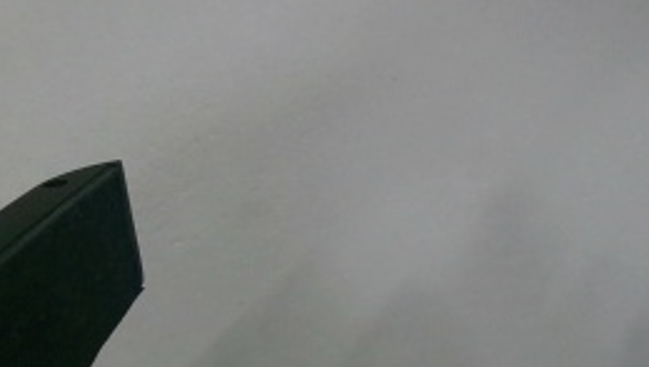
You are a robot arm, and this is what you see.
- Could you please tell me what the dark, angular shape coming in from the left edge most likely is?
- Probably part of the gripper
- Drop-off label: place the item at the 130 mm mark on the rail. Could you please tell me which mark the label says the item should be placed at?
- 130 mm
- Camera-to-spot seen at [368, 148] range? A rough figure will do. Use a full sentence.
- The camera's distance to the spot seen at [368, 148] comes out to 16 cm.
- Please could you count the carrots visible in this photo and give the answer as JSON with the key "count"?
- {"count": 0}
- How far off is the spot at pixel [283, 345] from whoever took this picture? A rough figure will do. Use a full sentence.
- The camera's distance to the spot at pixel [283, 345] comes out to 13 cm.
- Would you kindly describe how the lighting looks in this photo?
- Dim, with soft shadows
